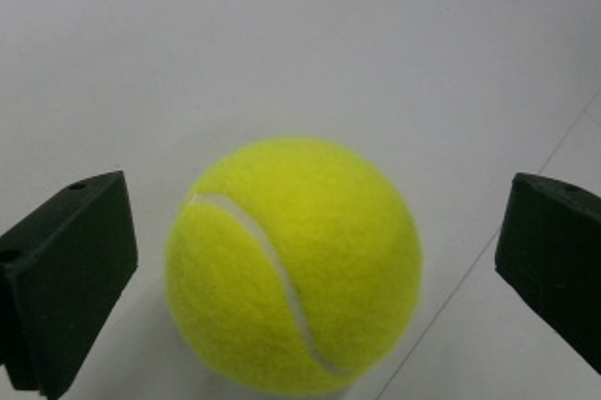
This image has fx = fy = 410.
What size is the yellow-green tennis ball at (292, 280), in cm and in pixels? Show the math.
True size: about 5.8 cm
Edge pixels: (292, 139), (292, 395)
Size in pixels = 395 - 139 = 256 px
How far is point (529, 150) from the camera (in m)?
0.18
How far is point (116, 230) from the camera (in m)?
0.09
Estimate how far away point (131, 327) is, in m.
0.12
